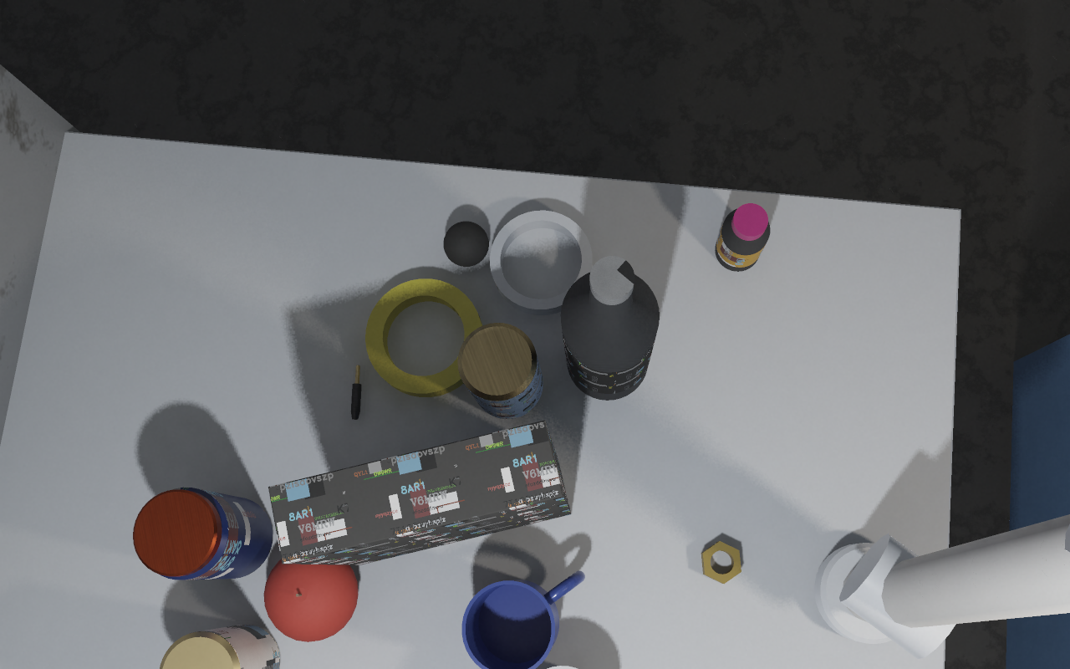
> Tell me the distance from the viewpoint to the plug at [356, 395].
103.5 centimetres.
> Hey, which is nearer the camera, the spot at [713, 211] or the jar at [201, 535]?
The jar at [201, 535].
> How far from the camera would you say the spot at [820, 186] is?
177.8 centimetres.
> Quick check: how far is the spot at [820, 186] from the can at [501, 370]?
102.2 centimetres.
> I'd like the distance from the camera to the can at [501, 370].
91.7 centimetres.
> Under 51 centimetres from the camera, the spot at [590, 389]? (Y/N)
N.
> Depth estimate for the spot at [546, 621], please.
98.9 centimetres.
